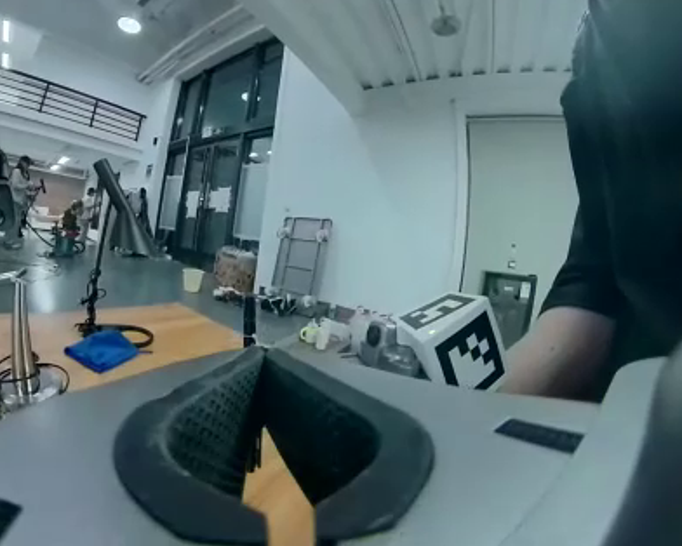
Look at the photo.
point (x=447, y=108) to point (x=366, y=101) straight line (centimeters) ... 91
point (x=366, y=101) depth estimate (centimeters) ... 269
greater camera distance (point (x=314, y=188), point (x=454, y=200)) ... point (x=314, y=188)
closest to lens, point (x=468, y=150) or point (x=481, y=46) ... point (x=481, y=46)
